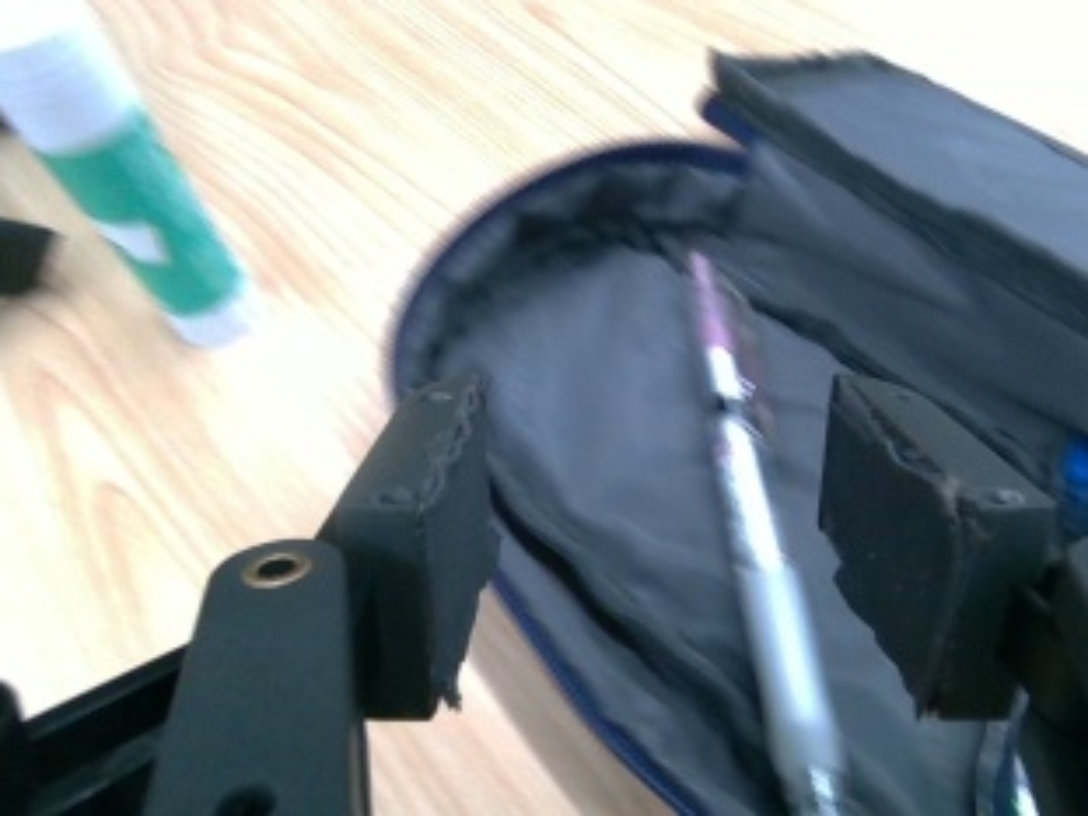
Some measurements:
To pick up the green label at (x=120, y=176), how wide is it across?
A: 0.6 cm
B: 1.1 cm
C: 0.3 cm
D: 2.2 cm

D

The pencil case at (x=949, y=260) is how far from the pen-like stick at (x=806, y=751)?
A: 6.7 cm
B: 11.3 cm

B

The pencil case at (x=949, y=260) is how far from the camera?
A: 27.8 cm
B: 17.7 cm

B

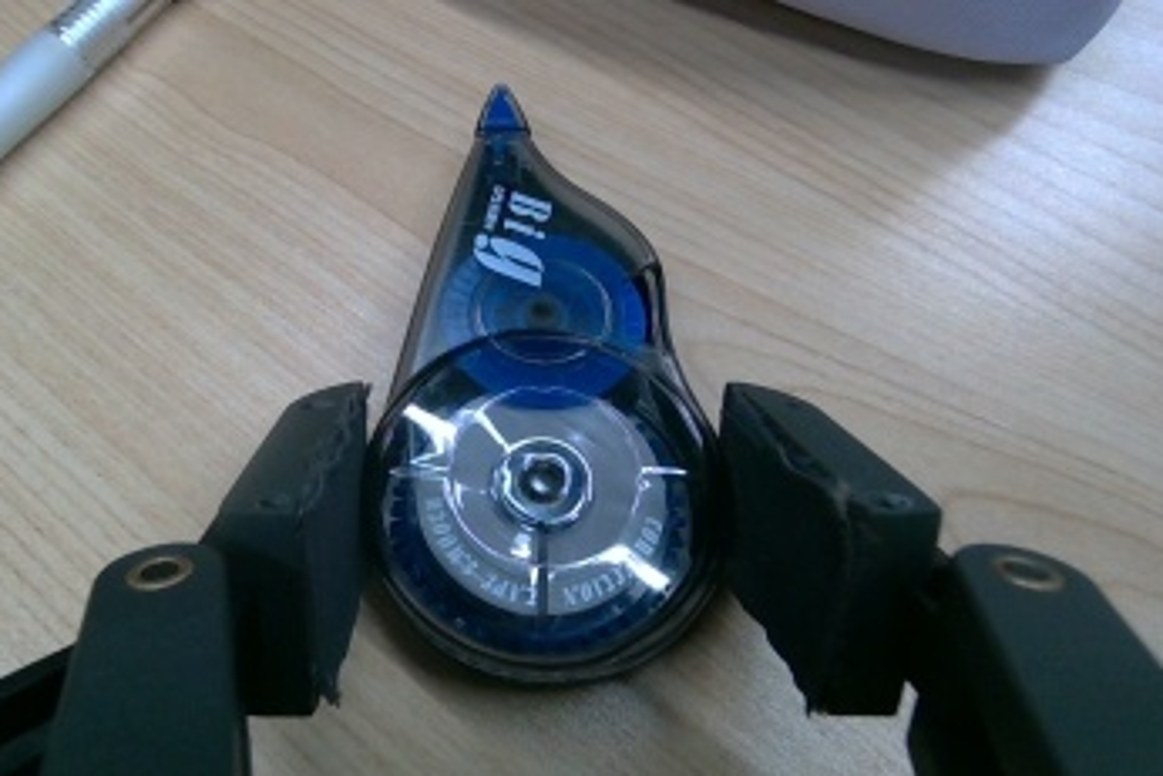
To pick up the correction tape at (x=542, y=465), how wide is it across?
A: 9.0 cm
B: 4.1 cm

B

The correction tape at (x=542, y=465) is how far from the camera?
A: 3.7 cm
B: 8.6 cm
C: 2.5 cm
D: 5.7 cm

B

